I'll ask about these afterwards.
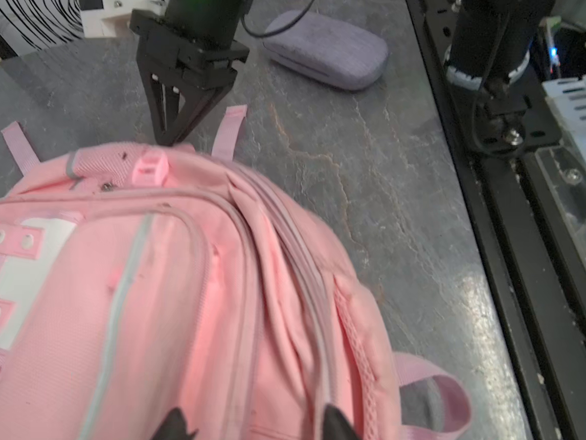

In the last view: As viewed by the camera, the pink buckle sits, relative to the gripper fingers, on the left.
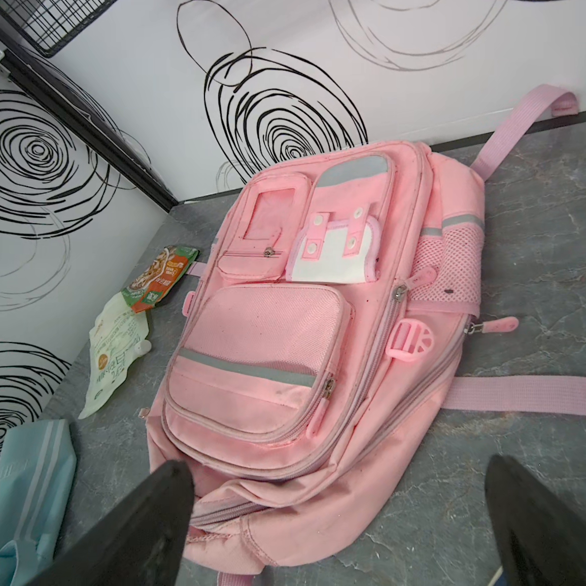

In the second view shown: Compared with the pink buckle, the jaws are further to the left in the image.
